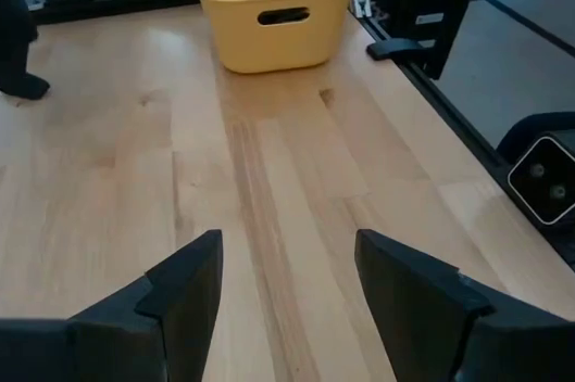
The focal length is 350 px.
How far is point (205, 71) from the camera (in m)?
0.373
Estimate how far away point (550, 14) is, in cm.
206.3
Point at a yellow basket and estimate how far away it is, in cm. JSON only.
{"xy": [260, 47], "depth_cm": 33.2}
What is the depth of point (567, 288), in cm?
19.8
